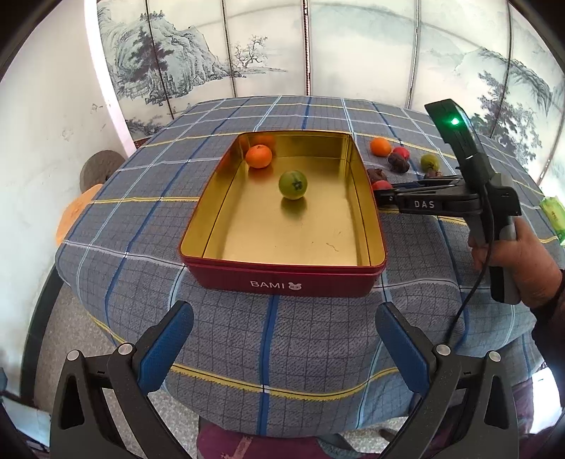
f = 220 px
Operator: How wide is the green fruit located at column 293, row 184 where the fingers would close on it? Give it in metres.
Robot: About 0.034 m, judging by the image.
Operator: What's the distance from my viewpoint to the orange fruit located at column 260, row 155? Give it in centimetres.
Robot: About 30.2 cm from the camera.
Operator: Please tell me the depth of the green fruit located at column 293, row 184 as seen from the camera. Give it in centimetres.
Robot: Maybe 25.1 cm.
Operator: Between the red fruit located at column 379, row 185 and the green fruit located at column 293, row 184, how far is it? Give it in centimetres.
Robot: About 10.9 cm.
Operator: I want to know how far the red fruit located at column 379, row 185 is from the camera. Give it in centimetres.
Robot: That's 24.6 cm.
